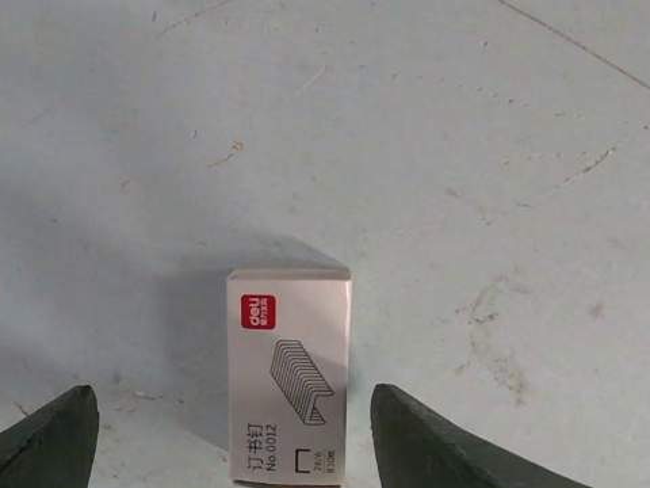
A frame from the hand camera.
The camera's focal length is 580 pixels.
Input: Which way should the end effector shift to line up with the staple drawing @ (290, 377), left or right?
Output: right
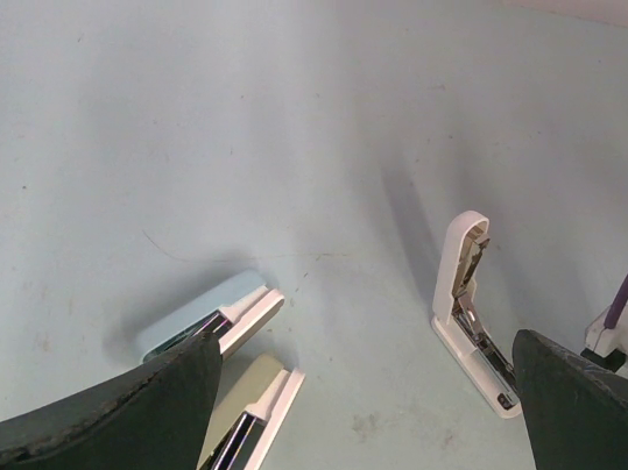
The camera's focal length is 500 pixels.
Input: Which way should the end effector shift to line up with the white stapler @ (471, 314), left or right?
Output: right
